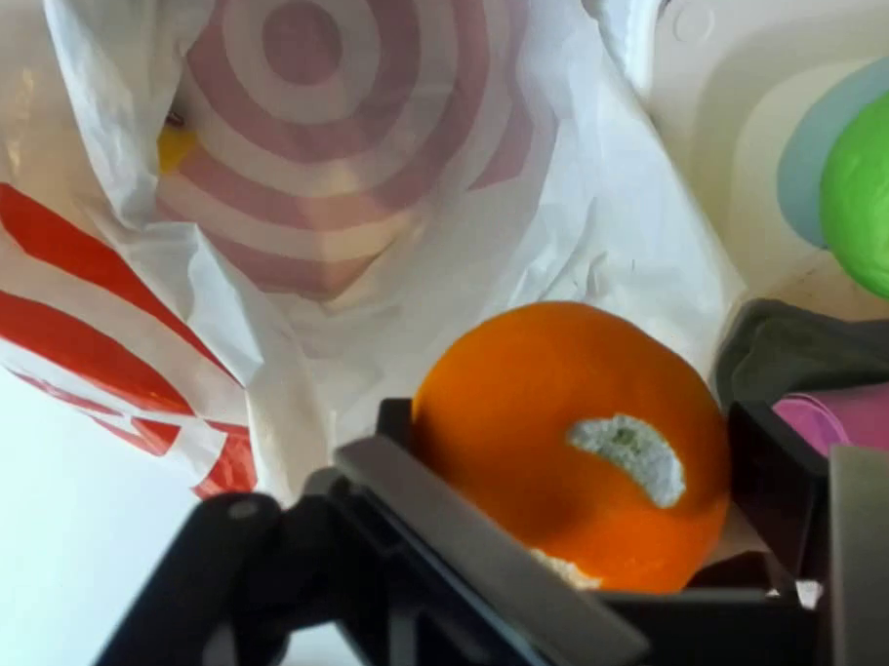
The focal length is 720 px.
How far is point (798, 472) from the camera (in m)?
0.132
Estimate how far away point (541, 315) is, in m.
0.153
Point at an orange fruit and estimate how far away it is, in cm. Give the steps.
Pixel: (516, 387)
Edges: (461, 337), (715, 543)
Apparent size = sqrt((715 - 461)^2 + (543 - 337)^2) = 327 px
Actual size ≈ 6.7 cm
Distance from the camera = focal length * actual size / apparent size = 720 * 6.7 / 327 = 14.8 cm
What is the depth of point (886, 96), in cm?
25.8
